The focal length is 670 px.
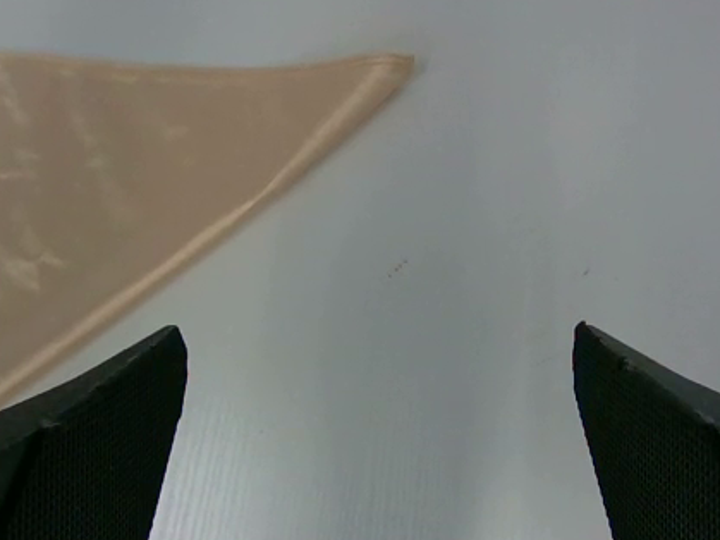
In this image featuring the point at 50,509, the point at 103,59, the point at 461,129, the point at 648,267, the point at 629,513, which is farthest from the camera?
the point at 103,59

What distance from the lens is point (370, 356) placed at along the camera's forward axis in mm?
376

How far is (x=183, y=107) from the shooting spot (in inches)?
16.74

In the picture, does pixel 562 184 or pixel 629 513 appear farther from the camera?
pixel 562 184

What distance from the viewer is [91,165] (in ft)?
1.39

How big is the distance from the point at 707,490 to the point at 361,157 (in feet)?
1.10

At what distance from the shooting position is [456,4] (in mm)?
425

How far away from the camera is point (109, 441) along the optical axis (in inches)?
4.25

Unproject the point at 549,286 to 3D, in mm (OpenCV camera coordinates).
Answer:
(106, 9, 374)

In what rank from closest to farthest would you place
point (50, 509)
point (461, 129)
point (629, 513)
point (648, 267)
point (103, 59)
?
point (50, 509), point (629, 513), point (648, 267), point (461, 129), point (103, 59)

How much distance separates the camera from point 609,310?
36.7cm

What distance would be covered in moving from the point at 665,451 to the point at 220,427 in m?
0.31

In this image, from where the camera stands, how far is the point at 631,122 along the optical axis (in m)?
0.39

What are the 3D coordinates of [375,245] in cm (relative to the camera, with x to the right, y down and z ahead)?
(0.9, -1.5, 39.1)

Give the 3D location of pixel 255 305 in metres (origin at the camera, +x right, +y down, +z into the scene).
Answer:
(-0.060, 0.020, 0.390)

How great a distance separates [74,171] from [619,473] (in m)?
0.39

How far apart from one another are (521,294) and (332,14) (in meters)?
0.22

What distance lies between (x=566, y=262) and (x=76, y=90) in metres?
0.33

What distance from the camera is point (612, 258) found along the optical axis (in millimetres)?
374

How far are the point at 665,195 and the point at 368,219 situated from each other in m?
0.17

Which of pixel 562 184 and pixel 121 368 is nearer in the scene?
pixel 121 368

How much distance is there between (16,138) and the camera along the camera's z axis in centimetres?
43.4
